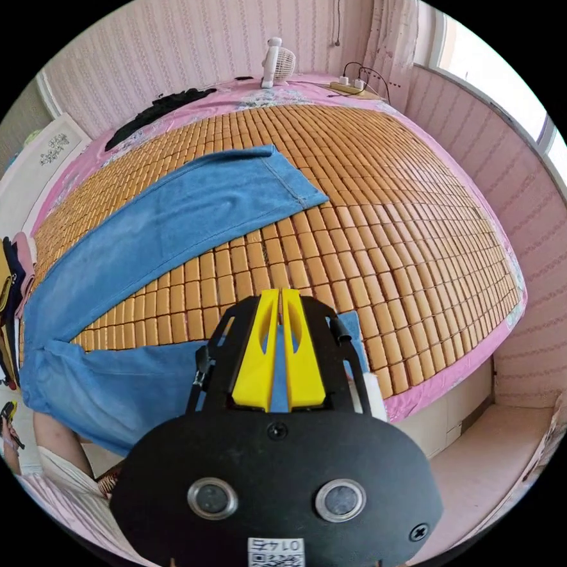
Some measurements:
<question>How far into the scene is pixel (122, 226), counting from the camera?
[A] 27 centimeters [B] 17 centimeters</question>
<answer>A</answer>
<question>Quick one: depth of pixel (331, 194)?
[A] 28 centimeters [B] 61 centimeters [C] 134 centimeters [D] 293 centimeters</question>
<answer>A</answer>
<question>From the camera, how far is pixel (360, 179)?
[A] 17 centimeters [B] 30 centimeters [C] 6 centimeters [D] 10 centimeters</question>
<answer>B</answer>
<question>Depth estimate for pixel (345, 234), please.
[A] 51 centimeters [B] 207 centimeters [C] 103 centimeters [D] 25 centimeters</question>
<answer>D</answer>
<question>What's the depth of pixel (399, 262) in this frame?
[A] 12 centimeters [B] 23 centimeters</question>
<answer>B</answer>
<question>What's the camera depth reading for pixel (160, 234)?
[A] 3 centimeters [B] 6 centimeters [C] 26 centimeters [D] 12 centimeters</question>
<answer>C</answer>
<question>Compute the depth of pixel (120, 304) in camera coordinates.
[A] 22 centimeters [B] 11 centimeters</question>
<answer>A</answer>
